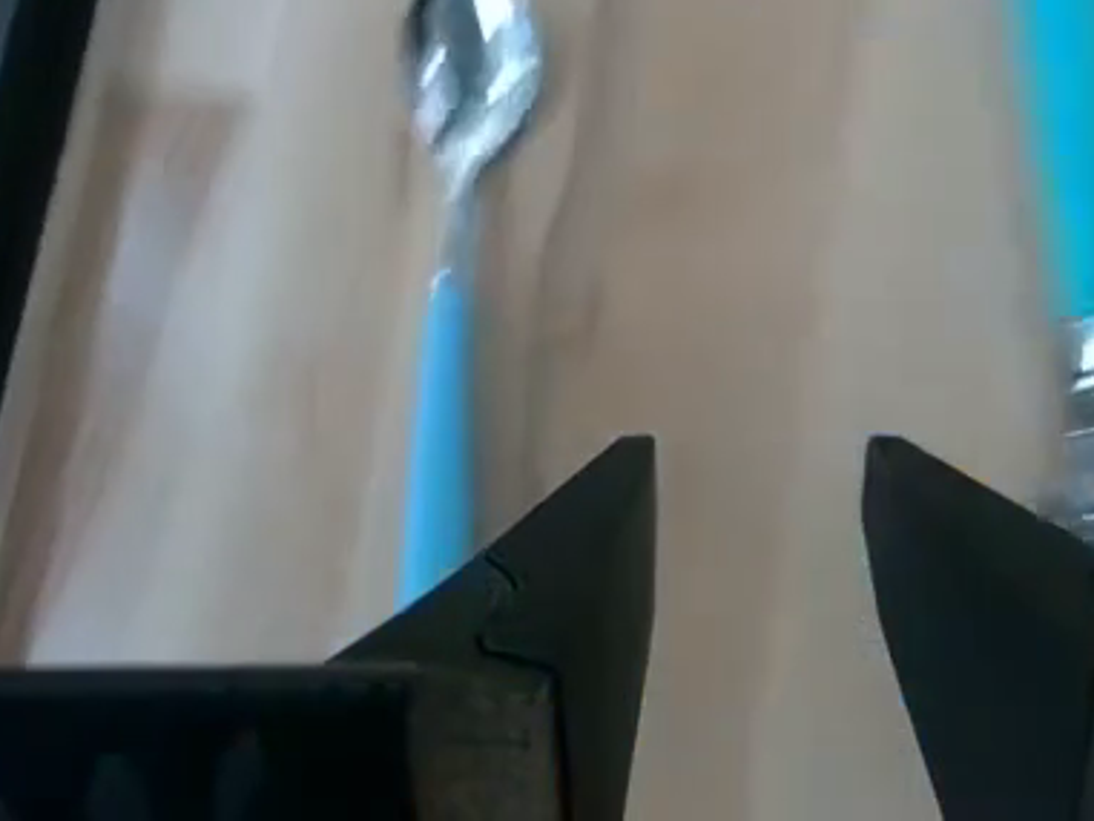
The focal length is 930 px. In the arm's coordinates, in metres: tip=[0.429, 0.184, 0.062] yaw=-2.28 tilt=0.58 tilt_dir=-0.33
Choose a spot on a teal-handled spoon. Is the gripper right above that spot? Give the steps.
Teal-handled spoon: pixel (1081, 162)
Spot straight below the gripper: (820, 481)
Error right in the picture ~ 0.050 m
Error up in the picture ~ 0.057 m
Picture right, in the arm's axes = (cos(yaw), sin(yaw)) = (cos(-2.28), sin(-2.28)) = (-0.651, -0.759)
Picture up, in the arm's axes = (-sin(yaw), cos(yaw)) = (0.759, -0.651)
Move = error right * picture right + error up * picture up = 0.050 * (-0.651, -0.759) + 0.057 * (0.759, -0.651) = (0.011, -0.075) m
Goal = tip + move = (0.429, 0.184) + (0.011, -0.075) = (0.440, 0.109) m
Distance to move = sqrt(0.011**2 + (-0.075)**2) = 0.076 m
Lined up (within 0.02 m)? 0.076 >= 0.02, so no
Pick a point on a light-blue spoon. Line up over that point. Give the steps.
Light-blue spoon: pixel (457, 219)
Spot straight below the gripper: (820, 481)
Error right in the picture ~ -0.076 m
Error up in the picture ~ 0.056 m
Picture right, in the arm's axes = (cos(yaw), sin(yaw)) = (cos(-2.28), sin(-2.28)) = (-0.651, -0.759)
Picture up, in the arm's axes = (-sin(yaw), cos(yaw)) = (0.759, -0.651)
Move = error right * picture right + error up * picture up = -0.076 * (-0.651, -0.759) + 0.056 * (0.759, -0.651) = (0.092, 0.021) m
Goal = tip + move = (0.429, 0.184) + (0.092, 0.021) = (0.521, 0.205) m
Distance to move = sqrt(0.092**2 + 0.021**2) = 0.094 m
Lined up to begin with (within 0.02 m)? 0.094 >= 0.02, so no
